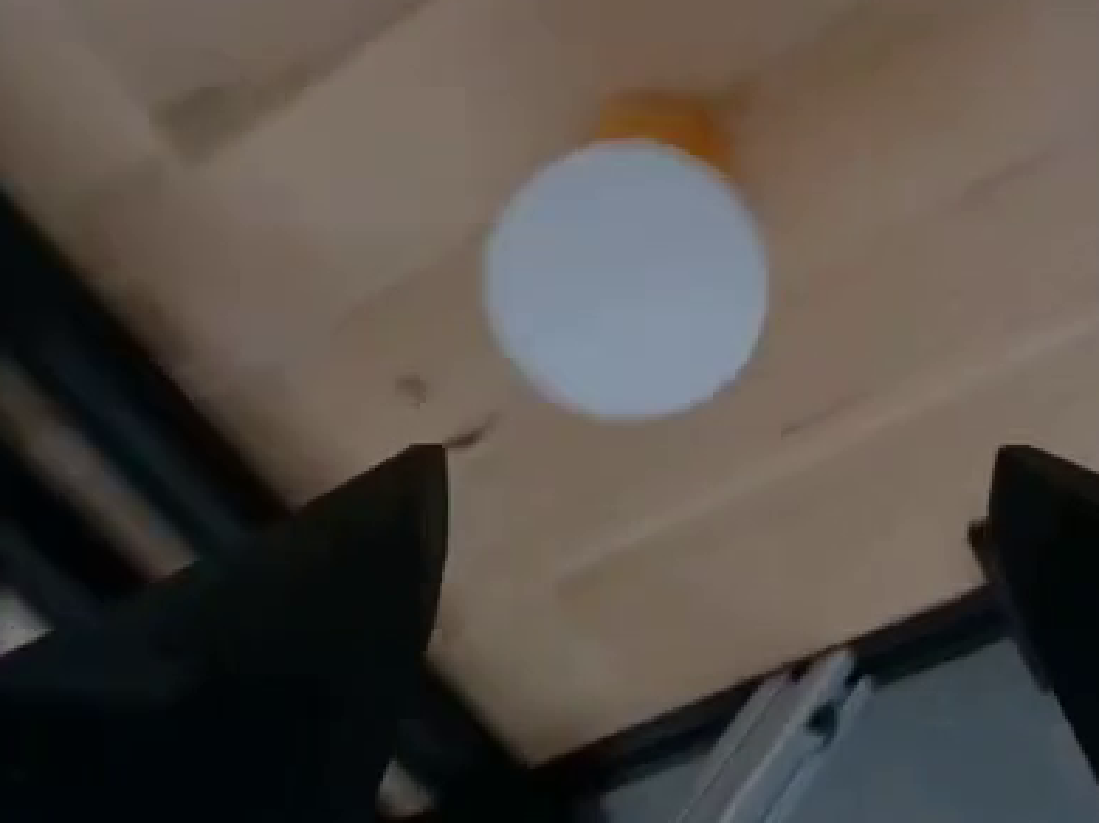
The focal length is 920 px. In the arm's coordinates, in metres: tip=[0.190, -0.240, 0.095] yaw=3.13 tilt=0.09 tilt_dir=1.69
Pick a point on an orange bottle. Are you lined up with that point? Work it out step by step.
Orange bottle: at (624, 277)
Going straight down, the gripper lands at: (713, 345)
Offset right in the picture ~ -0.014 m
Offset up in the picture ~ 0.011 m
Picture right, in the arm's axes = (cos(yaw), sin(yaw)) = (cos(3.13), sin(3.13)) = (-1.000, 0.012)
Picture up, in the arm's axes = (-sin(yaw), cos(yaw)) = (-0.012, -1.000)
Move = offset right * picture right + offset up * picture up = -0.014 * (-1.000, 0.012) + 0.011 * (-0.012, -1.000) = (0.014, -0.011) m
Target = tip + move = (0.190, -0.240) + (0.014, -0.011) = (0.204, -0.251) m
Length of the move = sqrt(0.014**2 + (-0.011)**2) = 0.018 m
Lined up (within 0.02 m)? 0.018 < 0.02, so yes
